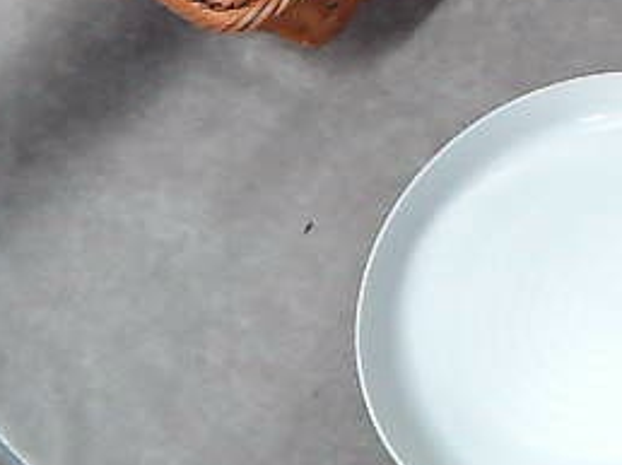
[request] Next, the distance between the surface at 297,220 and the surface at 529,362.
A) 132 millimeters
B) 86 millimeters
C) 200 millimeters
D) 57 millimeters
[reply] A)
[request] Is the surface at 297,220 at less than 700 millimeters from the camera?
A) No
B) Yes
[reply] B)
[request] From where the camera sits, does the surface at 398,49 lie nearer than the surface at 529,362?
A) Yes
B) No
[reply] B)
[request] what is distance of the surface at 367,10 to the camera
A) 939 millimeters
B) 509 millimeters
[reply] B)
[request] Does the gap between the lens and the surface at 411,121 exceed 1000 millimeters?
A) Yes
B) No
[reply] B)
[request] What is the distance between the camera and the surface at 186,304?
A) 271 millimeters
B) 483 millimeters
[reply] B)
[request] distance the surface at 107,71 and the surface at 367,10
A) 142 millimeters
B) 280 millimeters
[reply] A)
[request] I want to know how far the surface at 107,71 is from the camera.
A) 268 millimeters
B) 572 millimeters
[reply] B)
